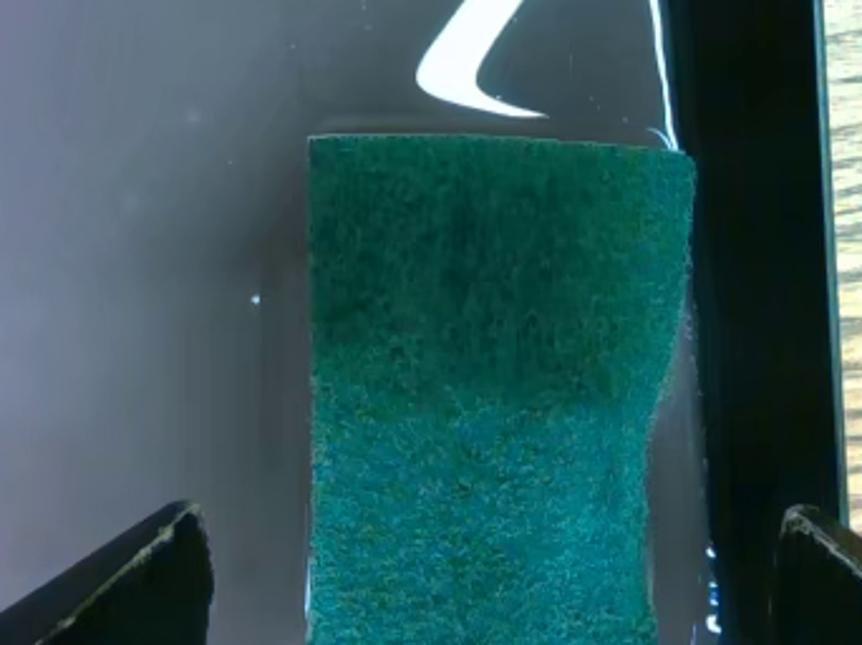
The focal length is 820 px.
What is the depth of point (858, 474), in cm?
15.8
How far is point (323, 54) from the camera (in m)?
0.138
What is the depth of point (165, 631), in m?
0.084
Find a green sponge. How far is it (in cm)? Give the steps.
Pixel: (497, 427)
Edge pixels: (313, 420), (651, 420)
Size in the image = 651 − 313 = 338 px
True size ≈ 5.0 cm
Distance from the camera = focal length × true size / size in the image = 820 × 5.0 / 338 = 12.1 cm
